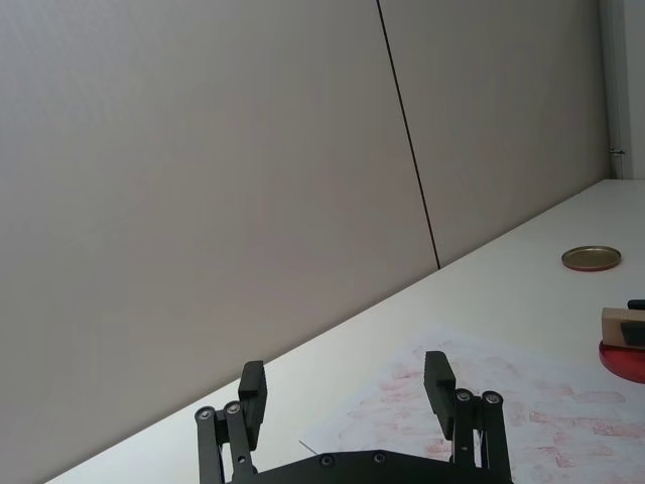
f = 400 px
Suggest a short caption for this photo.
Open black gripper over a smudged white table
the point at (617, 457) or the point at (284, 52) nearer to camera
point at (617, 457)
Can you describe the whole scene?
A black two-fingered gripper reaches over a white tabletop marked with reddish smears, next to a plain pale wall or panel with a dark line running down it. On the right there is a round, shallow gold-coloured lid, and nearer the edge a tan and black object by something round and red, partly cut off by the frame.
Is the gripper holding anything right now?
No, its fingers are open with nothing between them.
